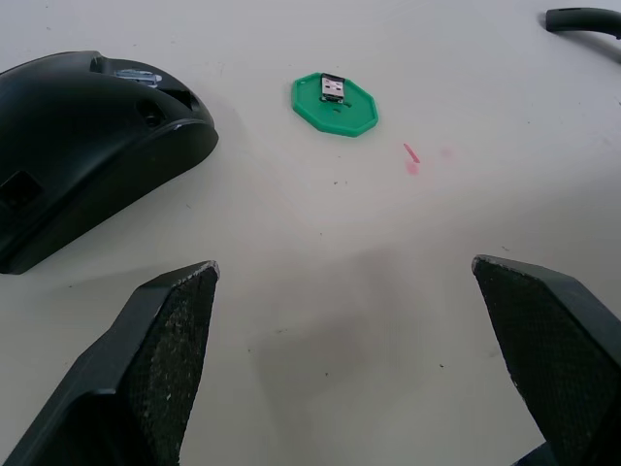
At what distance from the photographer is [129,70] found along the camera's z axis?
5.82 inches

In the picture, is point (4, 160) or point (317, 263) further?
point (317, 263)

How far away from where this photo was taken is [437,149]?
0.203 metres

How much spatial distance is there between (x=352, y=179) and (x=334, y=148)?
0.020m

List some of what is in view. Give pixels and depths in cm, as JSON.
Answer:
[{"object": "tiny receiver", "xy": [332, 87], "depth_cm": 20.0}]

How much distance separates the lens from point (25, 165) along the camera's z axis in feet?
0.358

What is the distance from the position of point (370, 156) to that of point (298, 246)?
0.067m

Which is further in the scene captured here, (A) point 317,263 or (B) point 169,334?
(A) point 317,263

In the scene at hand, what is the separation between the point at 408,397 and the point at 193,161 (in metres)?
0.116

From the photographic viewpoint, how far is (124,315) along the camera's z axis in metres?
0.068

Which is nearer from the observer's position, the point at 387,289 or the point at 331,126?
the point at 387,289

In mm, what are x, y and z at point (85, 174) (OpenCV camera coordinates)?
(-69, -19, 115)

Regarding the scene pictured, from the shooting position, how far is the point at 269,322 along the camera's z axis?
125 mm

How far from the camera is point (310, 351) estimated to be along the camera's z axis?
0.124 metres

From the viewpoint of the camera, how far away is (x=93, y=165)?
0.382 ft

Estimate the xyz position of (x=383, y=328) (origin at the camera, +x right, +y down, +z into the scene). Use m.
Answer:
(0.025, 0.033, 0.135)

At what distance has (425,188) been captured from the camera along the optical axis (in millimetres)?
183

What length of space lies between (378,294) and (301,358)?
3.9 cm
